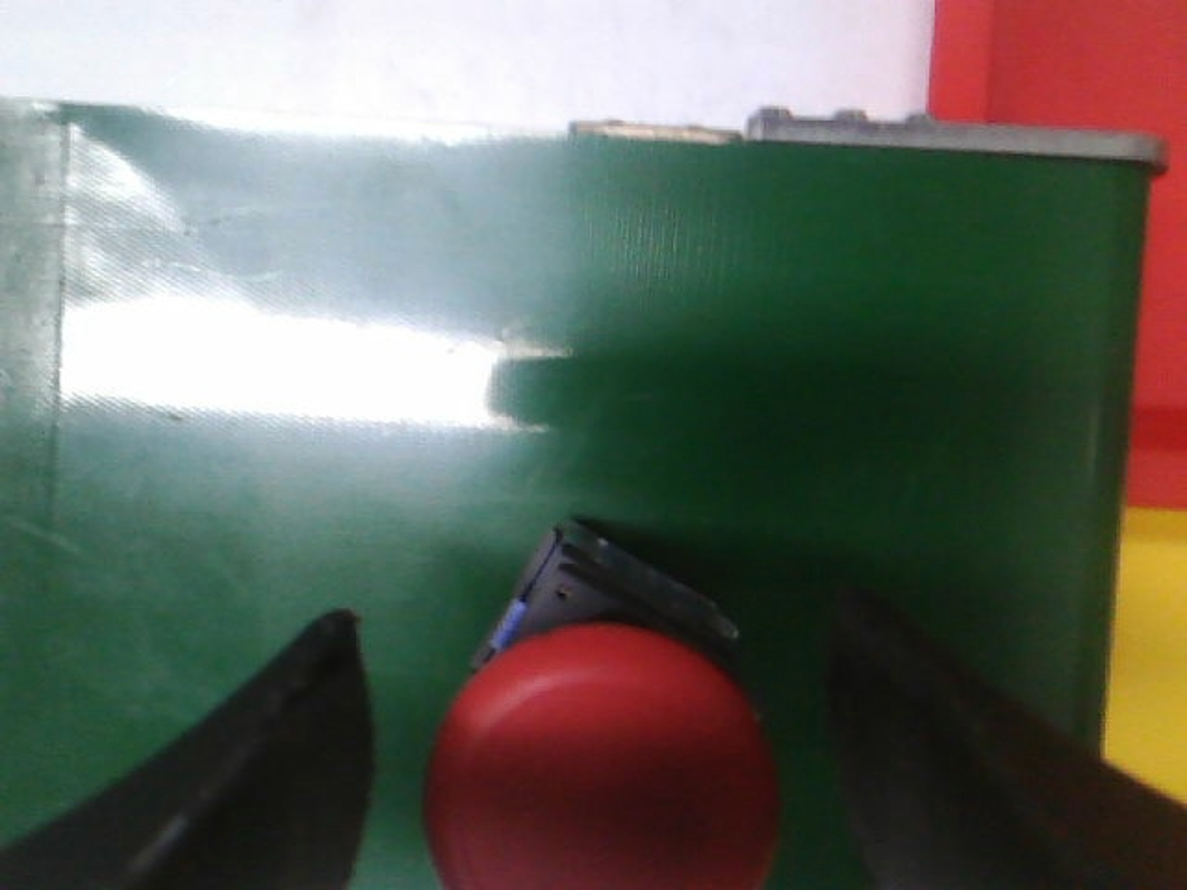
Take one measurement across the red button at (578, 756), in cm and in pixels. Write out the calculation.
Real size ≈ 3.9 cm
Opposite edges: (433, 756), (770, 756)
Size in pixels = 770 − 433 = 337 px
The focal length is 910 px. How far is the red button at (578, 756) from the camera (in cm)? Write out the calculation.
Distance from the camera = focal length × real size ÷ size in pixels = 910 × 3.9 ÷ 337 = 10.5 cm
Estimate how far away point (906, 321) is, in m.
0.17
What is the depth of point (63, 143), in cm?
17.1
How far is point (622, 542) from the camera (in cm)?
17.1
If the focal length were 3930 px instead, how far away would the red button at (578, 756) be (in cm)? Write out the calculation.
Distance from the camera = focal length × real size ÷ size in pixels = 3930 × 3.9 ÷ 337 = 45.5 cm
